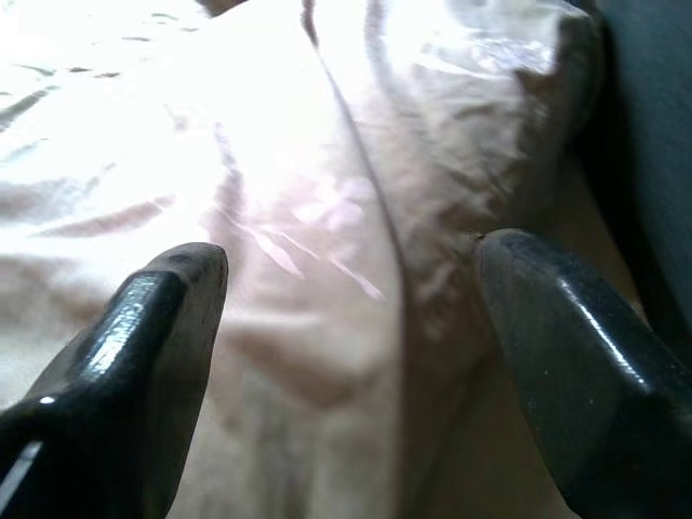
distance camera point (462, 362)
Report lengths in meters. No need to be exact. About 0.23m.
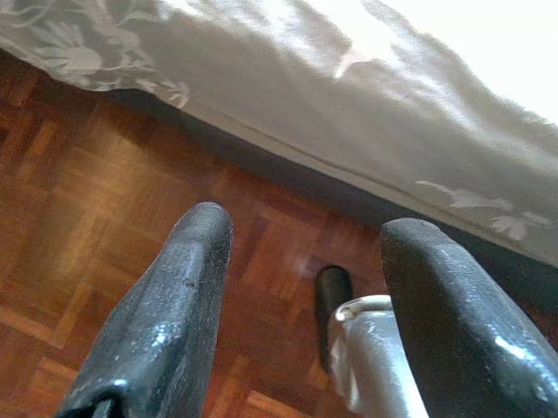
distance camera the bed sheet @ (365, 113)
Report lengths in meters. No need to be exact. About 0.28m.
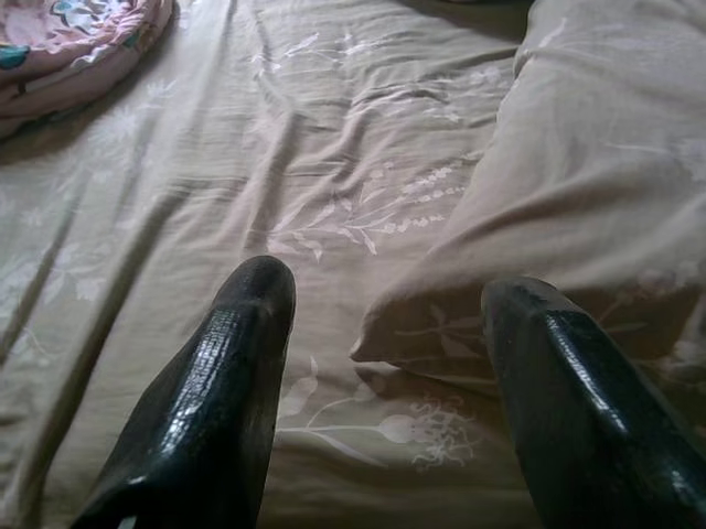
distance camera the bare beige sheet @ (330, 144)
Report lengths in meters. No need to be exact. About 0.55m.
